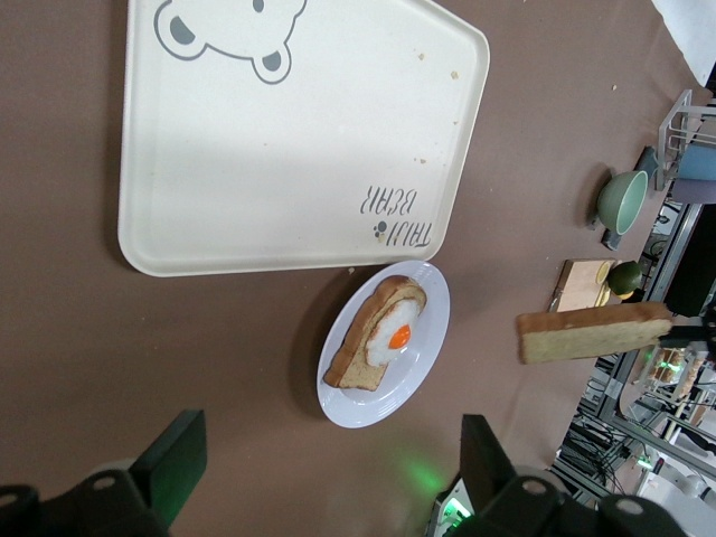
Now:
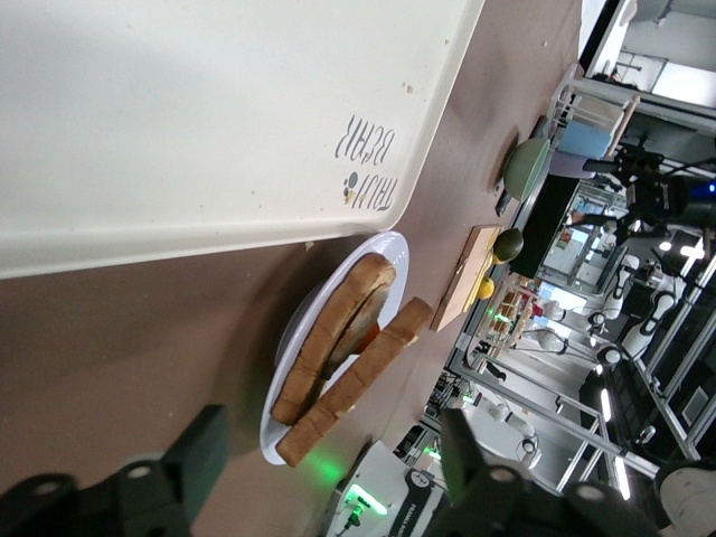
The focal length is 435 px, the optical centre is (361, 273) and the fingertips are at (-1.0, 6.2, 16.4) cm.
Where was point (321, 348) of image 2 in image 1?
[356, 337]
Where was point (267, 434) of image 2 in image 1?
[322, 393]
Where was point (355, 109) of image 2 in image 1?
[371, 181]
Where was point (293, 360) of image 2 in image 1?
[338, 346]
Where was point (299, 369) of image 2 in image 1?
[342, 351]
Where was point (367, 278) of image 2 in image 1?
[387, 291]
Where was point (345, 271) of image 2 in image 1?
[372, 286]
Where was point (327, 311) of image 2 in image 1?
[360, 313]
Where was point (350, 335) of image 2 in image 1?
[379, 330]
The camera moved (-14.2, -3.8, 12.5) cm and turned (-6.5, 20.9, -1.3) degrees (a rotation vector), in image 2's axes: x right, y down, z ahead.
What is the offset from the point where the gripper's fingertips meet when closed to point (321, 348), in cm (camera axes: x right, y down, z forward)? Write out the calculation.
Same point in image 1: (356, 337)
Lens distortion: small
With the camera's turn undone = (356, 337) rotated by (6.5, -20.9, 1.3) degrees = (189, 288)
Shift in x = 189 - 321 = -132 px
Pixels from centre = 189 - 361 = -172 px
Depth = (focal length * move right - pixels from centre * move ahead) / shift = (435 * (-14.2) - (-172) * 12.5) / (-132) = (-6177 - (-2150)) / (-132) = -4027 / (-132) = 30.5 cm
Right of the camera = (x - centre x) * depth / focal length = (321 - 361) * 30.5 / 435 = -2.8 cm
Down from the camera = (y - centre y) * depth / focal length = (348 - 273) * 30.5 / 435 = 5.3 cm
Offset = (right, down, depth) - fingertips = (-2.8, 5.3, 30.5) - (-1.0, 6.2, 16.4) = (-1.8, -0.9, 14.1) cm
Is that point where the fingertips would close? no
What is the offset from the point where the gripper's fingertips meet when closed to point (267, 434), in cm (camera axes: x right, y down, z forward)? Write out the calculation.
Same point in image 1: (322, 393)
Lens distortion: small
With the camera's turn undone = (322, 393) rotated by (6.5, -20.9, 1.3) degrees = (149, 348)
Shift in x = 149 - 267 = -118 px
Pixels from centre = 149 - 361 = -212 px
Depth = (focal length * move right - pixels from centre * move ahead) / shift = (435 * (-14.2) - (-212) * 12.5) / (-118) = (-6177 - (-2650)) / (-118) = -3527 / (-118) = 29.9 cm
Right of the camera = (x - centre x) * depth / focal length = (267 - 361) * 29.9 / 435 = -6.5 cm
Down from the camera = (y - centre y) * depth / focal length = (434 - 273) * 29.9 / 435 = 11.1 cm
Offset = (right, down, depth) - fingertips = (-6.5, 11.1, 29.9) - (-1.0, 6.2, 16.4) = (-5.5, 4.9, 13.5) cm
Is that point where the fingertips would close? no
